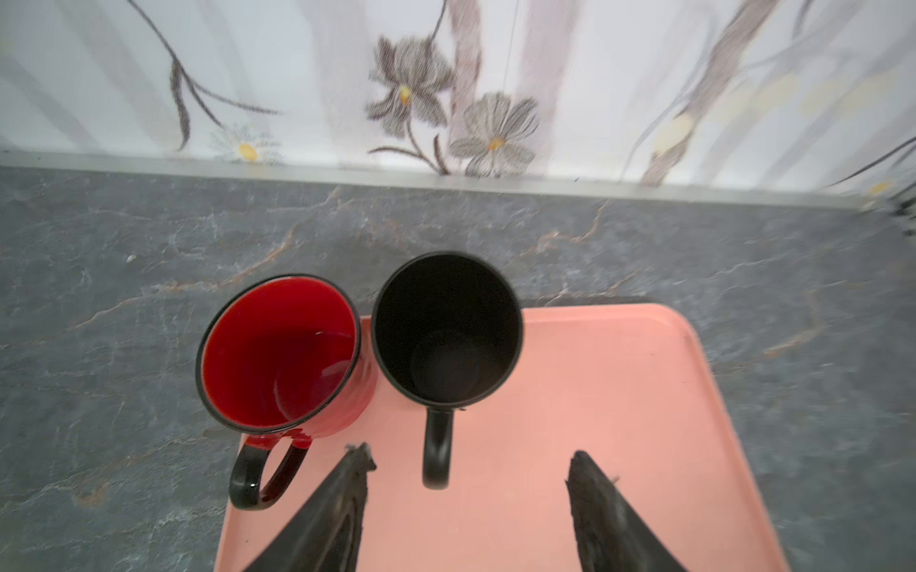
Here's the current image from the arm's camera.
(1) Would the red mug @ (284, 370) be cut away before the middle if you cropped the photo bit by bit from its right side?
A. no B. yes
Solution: A
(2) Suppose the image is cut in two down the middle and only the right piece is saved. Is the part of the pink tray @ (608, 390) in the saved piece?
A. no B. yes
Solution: B
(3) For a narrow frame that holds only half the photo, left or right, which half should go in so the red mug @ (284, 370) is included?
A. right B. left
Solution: B
